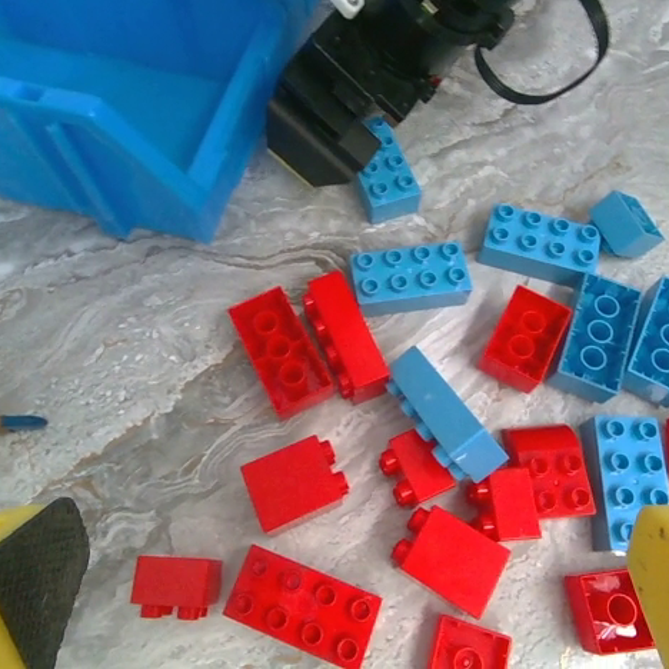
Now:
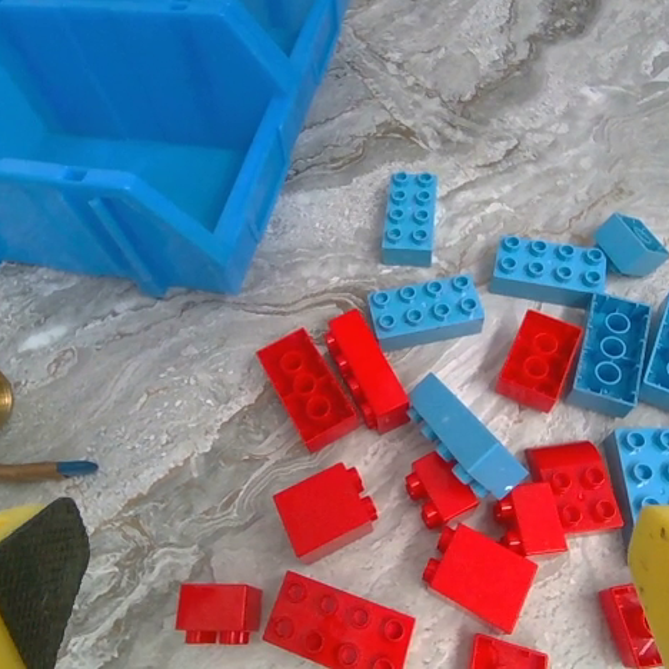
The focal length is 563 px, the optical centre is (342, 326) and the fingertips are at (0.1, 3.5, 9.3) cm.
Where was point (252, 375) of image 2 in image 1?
[221, 332]
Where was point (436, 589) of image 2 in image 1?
[406, 570]
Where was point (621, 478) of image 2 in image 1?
[596, 465]
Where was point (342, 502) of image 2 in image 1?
[313, 476]
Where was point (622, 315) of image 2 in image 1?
[612, 298]
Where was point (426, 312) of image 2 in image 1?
[412, 279]
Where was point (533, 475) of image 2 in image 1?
[512, 459]
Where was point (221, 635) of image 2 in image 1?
[180, 610]
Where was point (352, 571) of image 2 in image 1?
[318, 545]
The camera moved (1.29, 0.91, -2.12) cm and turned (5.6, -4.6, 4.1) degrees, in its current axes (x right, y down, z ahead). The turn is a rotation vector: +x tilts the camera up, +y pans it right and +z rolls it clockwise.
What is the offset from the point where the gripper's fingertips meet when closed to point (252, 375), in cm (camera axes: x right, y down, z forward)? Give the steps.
Same point in image 1: (221, 332)
Lens distortion: small
With the camera's turn undone = (221, 332) rotated by (-5.6, 4.6, -4.1) degrees = (270, 394)
Disparity in y = 394 − 375 = 19 px
Pixels from centre = 394 − 326 = 68 px
Depth = (focal length × move down − pixels from centre × move ahead) / disparity = (563 × 0.91 − 68 × (-2.12)) / 19 = (512.33 − (-144.16)) / 19 = 656.49 / 19 = 34.6 cm
Right of the camera = (x − centre x) × depth / focal length = (252 − 342) × 34.6 / 563 = -5.5 cm
Down from the camera = (y − centre y) × depth / focal length = (375 − 326) × 34.6 / 563 = 3.0 cm
Offset = (right, down, depth) − fingertips = (-5.5, 3.0, 34.6) − (0.1, 3.5, 9.3) = (-5.6, -0.5, 25.3) cm
Between the fingers? no
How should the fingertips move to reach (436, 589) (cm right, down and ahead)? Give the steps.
Same point in image 1: (406, 570)
Lens distortion: small
With the camera's turn undone = (406, 570) rotated by (-5.6, 4.6, -4.1) degrees = (477, 635)
Disparity in y = 635 − 589 = 46 px
Pixels from centre = 635 − 326 = 309 px
Depth = (focal length × move down − pixels from centre × move ahead) / disparity = (563 × 0.91 − 309 × (-2.12)) / 46 = (512.33 − (-655.08)) / 46 = 1167.41 / 46 = 25.4 cm
Right of the camera = (x − centre x) × depth / focal length = (436 − 342) × 25.4 / 563 = 4.2 cm
Down from the camera = (y − centre y) × depth / focal length = (589 − 326) × 25.4 / 563 = 11.9 cm
Offset = (right, down, depth) − fingertips = (4.2, 11.9, 25.4) − (0.1, 3.5, 9.3) = (4.1, 8.4, 16.1) cm
Between the fingers? no
